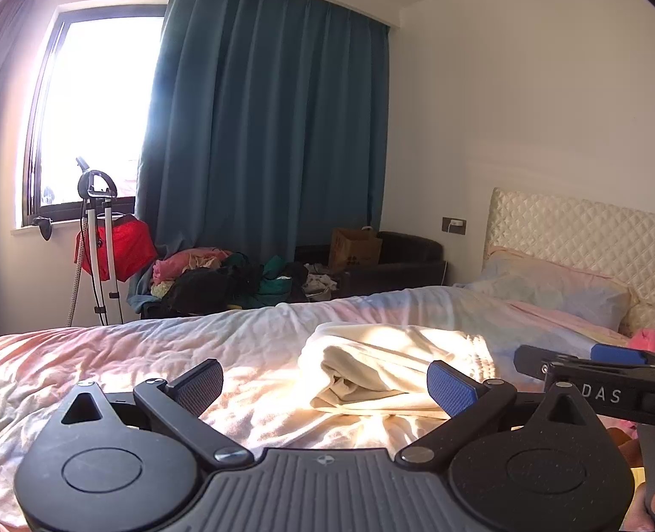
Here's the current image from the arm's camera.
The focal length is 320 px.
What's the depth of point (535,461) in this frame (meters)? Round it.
0.05m.
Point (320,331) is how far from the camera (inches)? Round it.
24in.
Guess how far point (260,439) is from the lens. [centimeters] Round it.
41cm.
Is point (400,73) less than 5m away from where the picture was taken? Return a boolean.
True
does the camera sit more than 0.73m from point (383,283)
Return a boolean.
True
